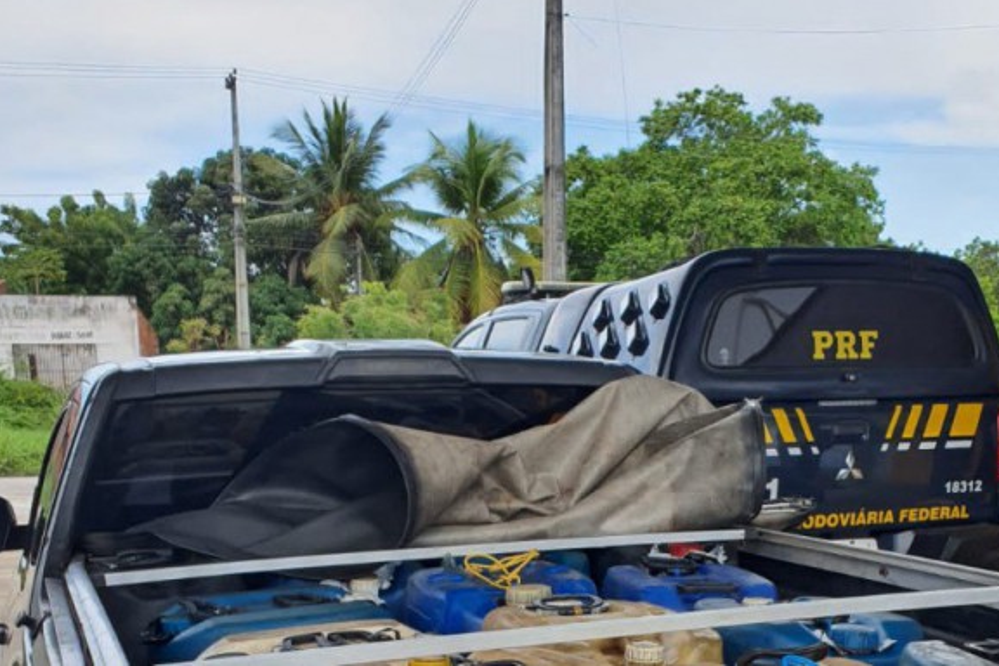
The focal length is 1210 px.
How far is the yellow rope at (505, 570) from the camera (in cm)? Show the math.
Edge pixels: (460, 563), (539, 557)
Actual size ≈ 18.2 cm
Apparent size = sqrt((539 - 460)^2 + (563 - 557)^2) = 79 px
Depth = focal length * actual size / apparent size = 1210 * 18.2 / 79 = 278.8 cm
